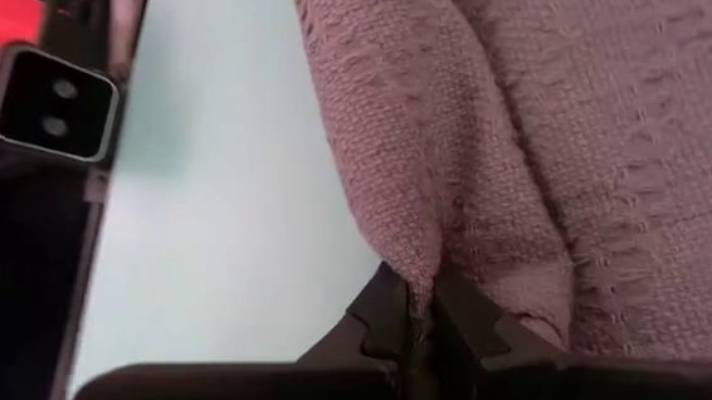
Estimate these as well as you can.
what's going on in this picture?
A dark gripper is pinching a fold of dusty pink woven fabric over a pale surface, with a blurry dark object with a silver-edged square part at the left.
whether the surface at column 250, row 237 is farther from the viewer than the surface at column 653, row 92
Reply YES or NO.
YES
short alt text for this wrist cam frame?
Gripper pinching a mauve woven cloth
